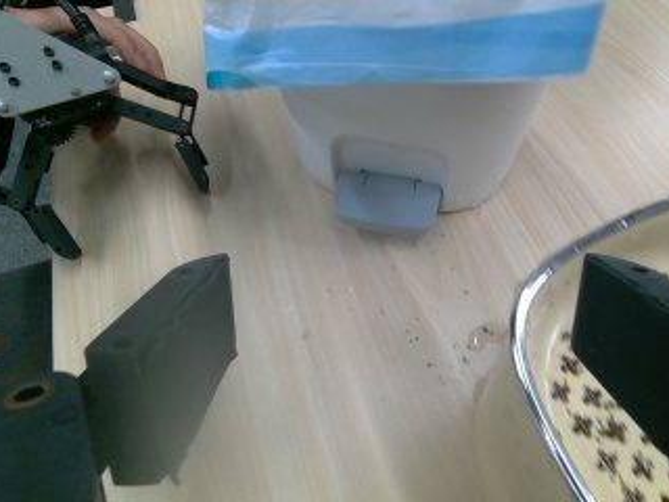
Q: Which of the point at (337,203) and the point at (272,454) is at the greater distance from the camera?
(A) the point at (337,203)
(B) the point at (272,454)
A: A
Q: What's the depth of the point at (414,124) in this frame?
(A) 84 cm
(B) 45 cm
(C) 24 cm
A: C
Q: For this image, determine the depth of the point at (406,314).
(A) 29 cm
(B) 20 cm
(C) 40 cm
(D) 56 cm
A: A
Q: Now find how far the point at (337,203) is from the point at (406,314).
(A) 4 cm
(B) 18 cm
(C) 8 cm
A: C
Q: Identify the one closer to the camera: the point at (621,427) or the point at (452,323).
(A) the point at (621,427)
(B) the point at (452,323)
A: A
